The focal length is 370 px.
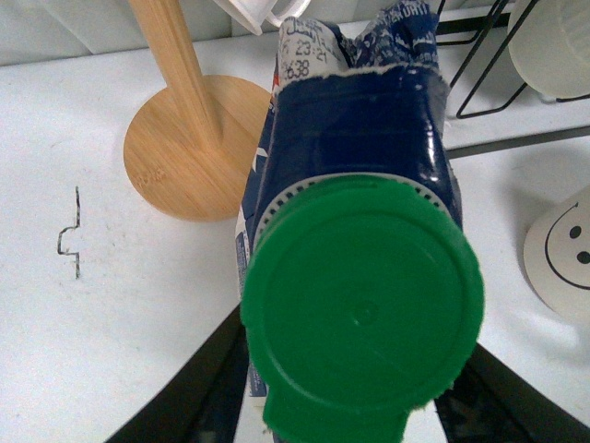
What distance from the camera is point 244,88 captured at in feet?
0.948

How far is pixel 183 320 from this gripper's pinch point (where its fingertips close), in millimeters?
164

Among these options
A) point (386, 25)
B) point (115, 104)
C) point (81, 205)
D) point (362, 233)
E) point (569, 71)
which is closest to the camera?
point (362, 233)

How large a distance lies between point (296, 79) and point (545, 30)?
21.0cm

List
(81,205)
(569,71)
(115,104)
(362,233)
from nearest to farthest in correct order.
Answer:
(362,233) < (569,71) < (81,205) < (115,104)

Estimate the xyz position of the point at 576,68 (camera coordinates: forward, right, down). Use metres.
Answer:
(0.203, 0.157, -0.088)

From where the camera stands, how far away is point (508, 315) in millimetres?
243

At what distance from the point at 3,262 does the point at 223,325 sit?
25.1cm

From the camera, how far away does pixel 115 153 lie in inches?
11.17

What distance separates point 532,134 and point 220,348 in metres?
0.311

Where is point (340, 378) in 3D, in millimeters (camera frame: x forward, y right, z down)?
(54, 7, 22)

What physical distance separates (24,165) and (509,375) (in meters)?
0.334

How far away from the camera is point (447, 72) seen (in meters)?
0.314

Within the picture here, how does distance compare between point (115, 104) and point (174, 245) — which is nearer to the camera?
point (174, 245)

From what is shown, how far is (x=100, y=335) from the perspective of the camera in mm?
235

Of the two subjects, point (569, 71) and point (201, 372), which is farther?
point (569, 71)

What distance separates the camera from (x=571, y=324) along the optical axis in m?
0.241

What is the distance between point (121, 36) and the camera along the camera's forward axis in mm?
297

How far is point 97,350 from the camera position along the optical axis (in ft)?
0.760

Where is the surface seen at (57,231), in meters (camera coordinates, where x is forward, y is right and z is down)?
(0.260, -0.170, 0.003)

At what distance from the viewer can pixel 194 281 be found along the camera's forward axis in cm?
24.8

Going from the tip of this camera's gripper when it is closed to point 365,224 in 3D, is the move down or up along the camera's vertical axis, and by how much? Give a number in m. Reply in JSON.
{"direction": "up", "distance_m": 0.022}

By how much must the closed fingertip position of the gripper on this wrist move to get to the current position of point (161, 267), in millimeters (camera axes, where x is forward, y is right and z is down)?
(150, -100, 6)

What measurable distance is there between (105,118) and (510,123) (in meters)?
0.324

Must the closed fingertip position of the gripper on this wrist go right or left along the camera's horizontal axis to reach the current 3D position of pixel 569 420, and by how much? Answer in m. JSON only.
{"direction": "right", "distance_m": 0.038}

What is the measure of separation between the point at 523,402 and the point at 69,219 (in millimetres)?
287

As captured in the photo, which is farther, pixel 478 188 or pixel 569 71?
pixel 478 188
